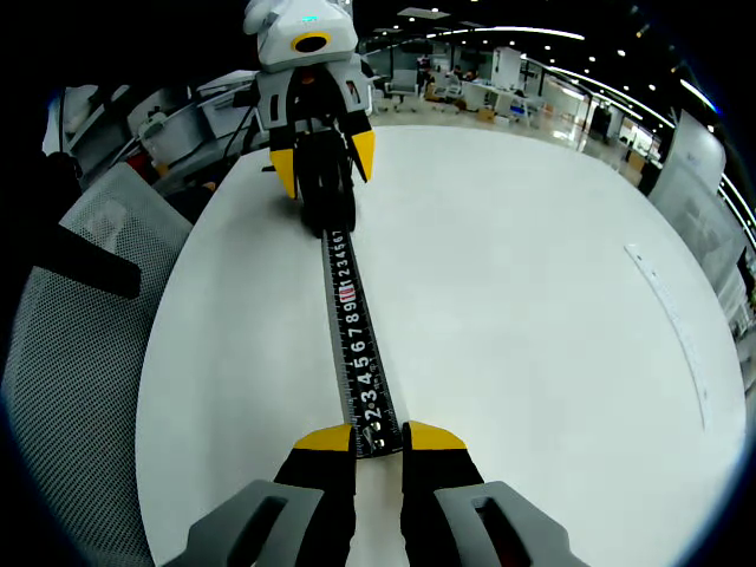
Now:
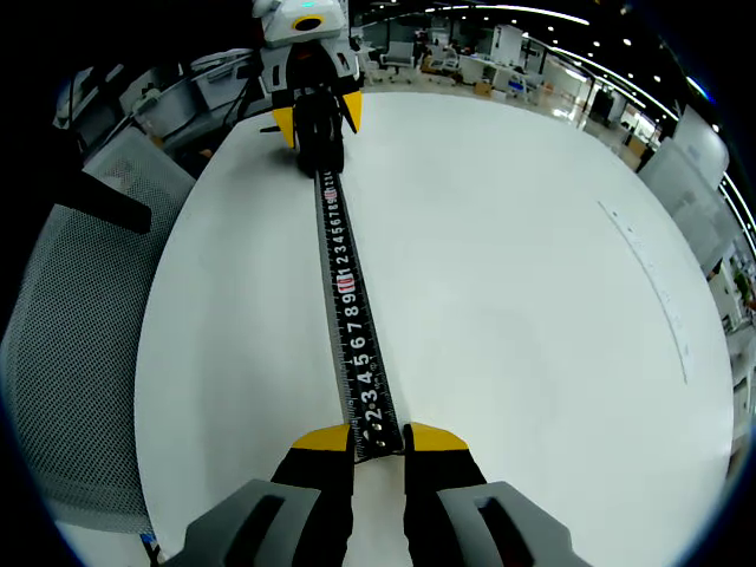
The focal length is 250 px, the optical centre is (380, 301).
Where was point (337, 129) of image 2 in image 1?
[346, 177]
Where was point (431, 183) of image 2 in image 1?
[450, 236]
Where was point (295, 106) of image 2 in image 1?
[297, 147]
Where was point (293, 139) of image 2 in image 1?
[294, 189]
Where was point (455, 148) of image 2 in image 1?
[471, 189]
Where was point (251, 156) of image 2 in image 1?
[250, 199]
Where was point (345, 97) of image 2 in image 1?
[354, 138]
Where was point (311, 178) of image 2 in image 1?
[316, 232]
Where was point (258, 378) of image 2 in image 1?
hidden
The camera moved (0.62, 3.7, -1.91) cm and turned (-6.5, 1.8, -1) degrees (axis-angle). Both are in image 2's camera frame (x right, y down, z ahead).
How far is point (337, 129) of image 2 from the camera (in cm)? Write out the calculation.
In image 1: (346, 177)
Lens distortion: too large to triangulate
Estimated depth ≈ 21.0 cm
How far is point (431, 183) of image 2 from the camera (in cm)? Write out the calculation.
In image 1: (450, 236)
Lens distortion: too large to triangulate
Estimated depth ≈ 22.7 cm
